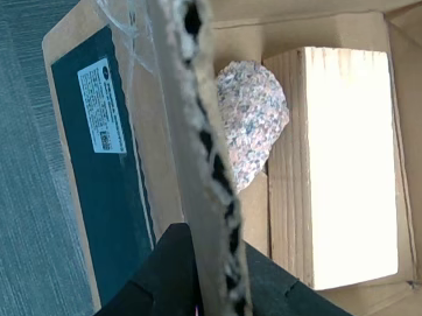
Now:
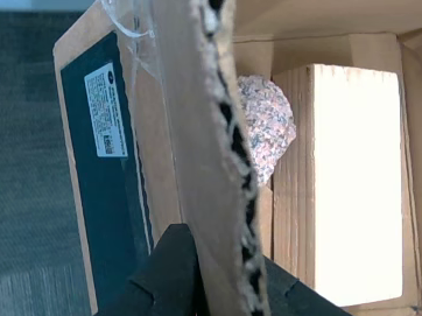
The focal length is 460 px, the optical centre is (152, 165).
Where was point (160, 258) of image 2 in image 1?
on the gripper
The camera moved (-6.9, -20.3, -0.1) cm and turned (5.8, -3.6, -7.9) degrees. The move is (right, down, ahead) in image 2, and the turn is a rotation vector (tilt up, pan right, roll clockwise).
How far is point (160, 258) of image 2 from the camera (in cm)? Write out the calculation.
Match in image 1: it moves with the camera, so can't triangulate
Depth by eye ≈ 8.2 cm
